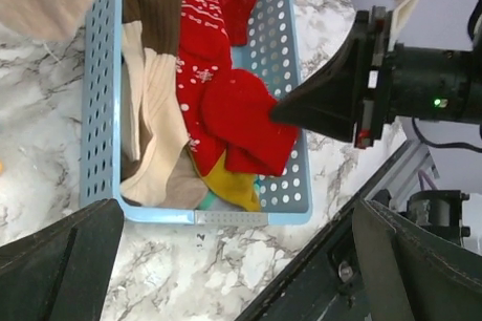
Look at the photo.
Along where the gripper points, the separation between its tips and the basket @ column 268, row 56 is 12.4 inches.
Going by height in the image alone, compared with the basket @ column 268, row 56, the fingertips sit lower.
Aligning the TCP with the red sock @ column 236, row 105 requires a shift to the left.
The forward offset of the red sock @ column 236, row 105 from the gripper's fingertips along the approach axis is 8.1 inches.
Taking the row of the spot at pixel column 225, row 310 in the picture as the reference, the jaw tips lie above it.
